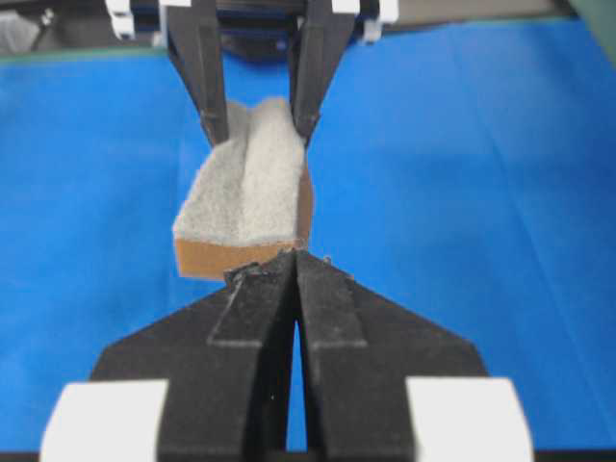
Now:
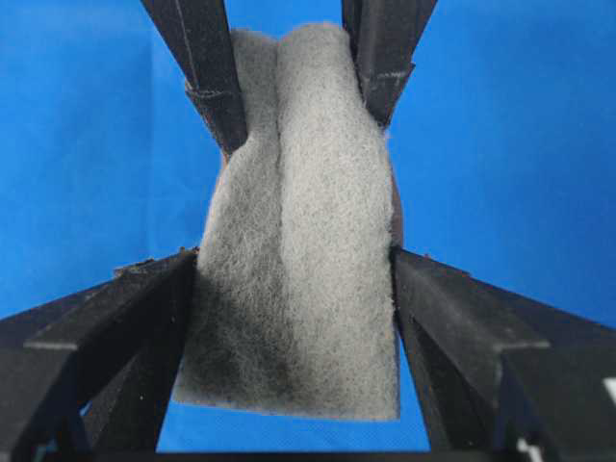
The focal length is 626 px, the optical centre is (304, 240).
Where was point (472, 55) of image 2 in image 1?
[389, 178]
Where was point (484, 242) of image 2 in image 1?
[394, 284]
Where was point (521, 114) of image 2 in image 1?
[421, 212]
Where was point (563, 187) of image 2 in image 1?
[448, 253]
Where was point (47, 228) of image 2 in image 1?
[87, 273]
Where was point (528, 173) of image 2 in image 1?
[425, 245]
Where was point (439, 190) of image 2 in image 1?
[364, 254]
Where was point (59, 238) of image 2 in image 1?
[95, 279]
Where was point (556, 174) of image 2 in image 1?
[444, 246]
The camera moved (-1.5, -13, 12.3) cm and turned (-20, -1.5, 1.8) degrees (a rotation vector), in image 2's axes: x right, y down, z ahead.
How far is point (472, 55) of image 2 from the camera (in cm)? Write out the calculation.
In image 1: (389, 178)
Lens distortion: small
Corrected for the turn = (389, 178) rotated by (20, 1.5, -1.8) degrees = (410, -65)
Disparity in y = -65 - 55 = -120 px
Pixels from centre = -65 - 240 = -305 px
Depth = (focal length × move down - pixels from centre × move ahead) / disparity = (626 × (-13) - (-305) × 12.3) / (-120) = (-8138 - (-3751.5)) / (-120) = -4386.5 / (-120) = 36.6 cm
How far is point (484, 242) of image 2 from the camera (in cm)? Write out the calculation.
In image 1: (394, 284)
Lens distortion: small
Corrected for the turn = (394, 284) rotated by (20, 1.5, -1.8) degrees = (413, 57)
Disparity in y = 57 - 242 = -185 px
Pixels from centre = 57 - 240 = -183 px
Depth = (focal length × move down - pixels from centre × move ahead) / disparity = (626 × (-13) - (-183) × 12.3) / (-185) = (-8138 - (-2250.9)) / (-185) = -5887.1 / (-185) = 31.8 cm
